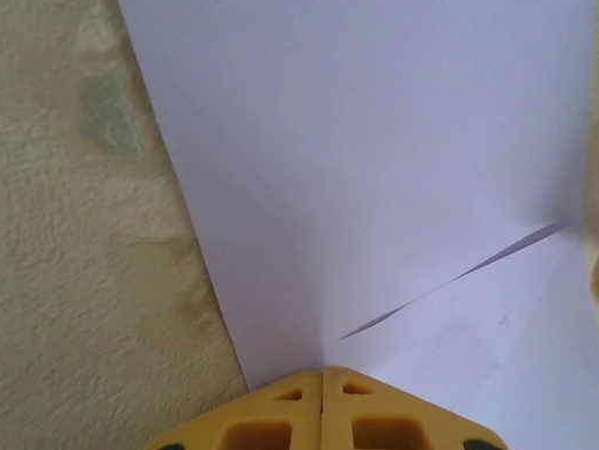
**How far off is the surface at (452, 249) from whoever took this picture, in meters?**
Around 0.100 m

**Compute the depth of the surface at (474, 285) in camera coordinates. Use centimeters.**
Around 10.8 cm

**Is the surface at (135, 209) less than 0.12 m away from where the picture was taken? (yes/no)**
Yes

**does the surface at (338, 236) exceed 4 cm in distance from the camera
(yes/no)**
Yes

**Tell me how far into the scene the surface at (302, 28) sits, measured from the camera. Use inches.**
Around 2.7 in

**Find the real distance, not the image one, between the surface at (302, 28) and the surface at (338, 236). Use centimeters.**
Around 3.6 cm

